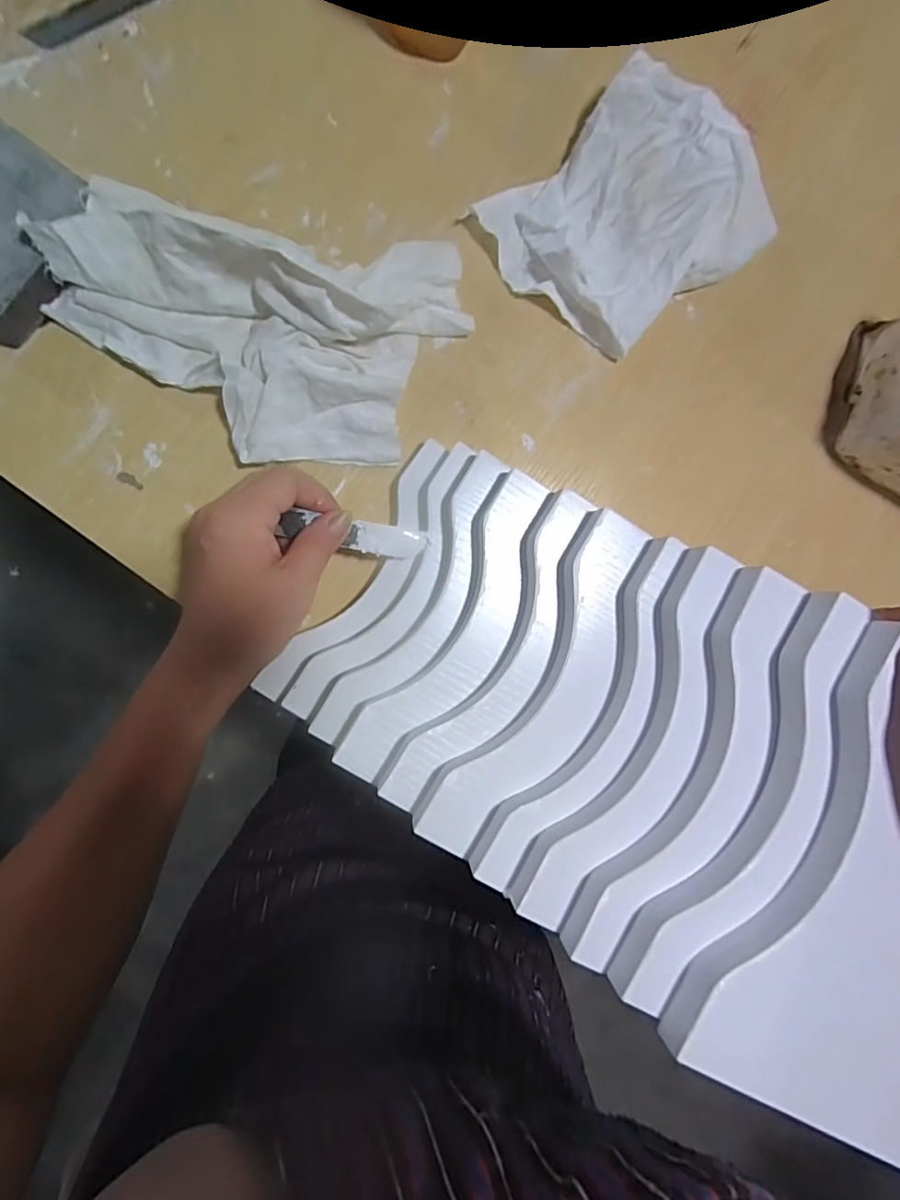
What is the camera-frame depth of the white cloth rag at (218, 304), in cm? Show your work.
Edge pixels: (28, 237), (474, 322)
Physical size parallel to the image plane ≈ 26.1 cm
Size in the image = √((474 - 28)² + (322 - 237)²) = 454 px
Focal length ≈ 530 px
Distance = focal length · physical size / size in the image = 530 · 26.1 / 454 = 30.5 cm
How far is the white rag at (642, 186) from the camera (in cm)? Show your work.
Edge pixels: (510, 290), (716, 94)
Physical size parallel to the image plane ≈ 18.5 cm
Size in the image = √((716 - 510)² + (290 - 94)²) = 284 px
Distance = focal length · physical size / size in the image = 530 · 18.5 / 284 = 34.5 cm
